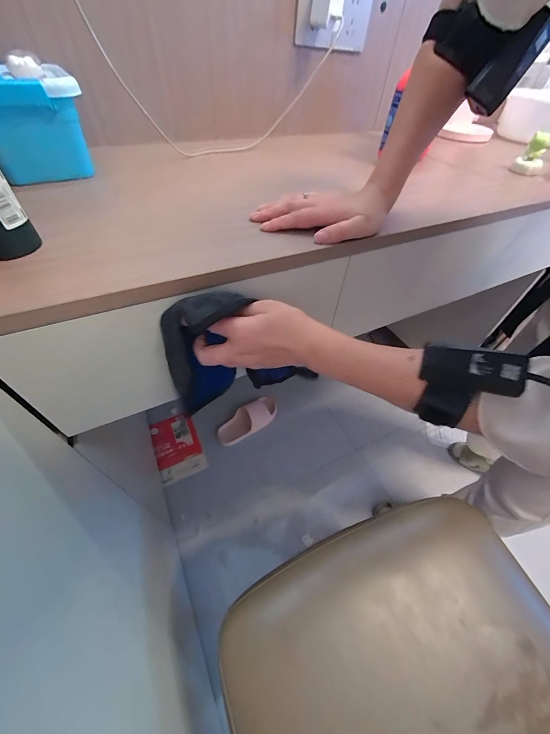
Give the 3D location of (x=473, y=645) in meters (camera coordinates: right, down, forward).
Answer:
(0.262, 0.367, 0.366)

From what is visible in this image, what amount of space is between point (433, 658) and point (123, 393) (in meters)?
0.529

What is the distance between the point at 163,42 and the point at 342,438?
3.523 feet

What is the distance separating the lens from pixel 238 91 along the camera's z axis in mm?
569

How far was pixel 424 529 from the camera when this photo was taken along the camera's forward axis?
0.488 meters

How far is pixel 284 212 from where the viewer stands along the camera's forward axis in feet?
1.127

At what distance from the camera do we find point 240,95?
574mm

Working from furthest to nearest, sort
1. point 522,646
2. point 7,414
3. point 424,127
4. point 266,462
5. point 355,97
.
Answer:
point 266,462, point 355,97, point 7,414, point 522,646, point 424,127

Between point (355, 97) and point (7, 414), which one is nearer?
point (7, 414)

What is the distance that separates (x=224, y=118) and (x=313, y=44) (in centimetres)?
22.8

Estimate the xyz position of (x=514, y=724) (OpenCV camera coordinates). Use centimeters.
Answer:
(27.2, 40.6, 31.6)

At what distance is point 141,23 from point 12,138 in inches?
12.18

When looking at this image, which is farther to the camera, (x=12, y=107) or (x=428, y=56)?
(x=12, y=107)

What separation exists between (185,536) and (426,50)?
106.0 centimetres

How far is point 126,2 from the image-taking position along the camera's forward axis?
1.416 feet

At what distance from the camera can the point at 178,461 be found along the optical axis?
0.945 m

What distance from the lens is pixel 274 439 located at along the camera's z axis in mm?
1006

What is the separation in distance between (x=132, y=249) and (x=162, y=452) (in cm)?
82.1

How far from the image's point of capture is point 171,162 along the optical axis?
0.489 m

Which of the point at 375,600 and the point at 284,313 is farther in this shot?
the point at 375,600

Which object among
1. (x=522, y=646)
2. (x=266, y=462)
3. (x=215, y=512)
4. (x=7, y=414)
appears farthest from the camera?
(x=266, y=462)

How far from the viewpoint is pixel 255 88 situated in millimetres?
575

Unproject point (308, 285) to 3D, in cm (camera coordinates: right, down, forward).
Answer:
(5.2, -12.5, 42.8)
